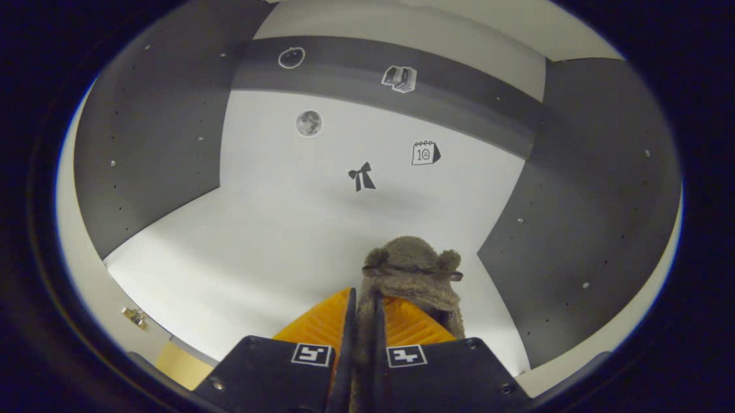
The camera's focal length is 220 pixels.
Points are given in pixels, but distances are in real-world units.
Please estimate how far the spot at (517, 101) lies from the spot at (193, 246).
around 49.2 cm
Please estimate how far the spot at (352, 160) lies from the spot at (281, 319).
around 23.7 cm
Please estimate how far the spot at (311, 315) lies from the spot at (453, 239).
around 28.5 cm
The spot at (352, 160) — depth?
around 28.6 cm
Which of the spot at (193, 246) and the spot at (281, 319) is at the greater distance from the camera?
the spot at (193, 246)
Is the spot at (499, 113) more distant from the camera than 18 cm? (Y/N)
Y
Is the spot at (453, 239) more distant from the camera than 80 cm? (Y/N)
N
Estimate the distance from the camera to the spot at (517, 101).
around 21.3 cm
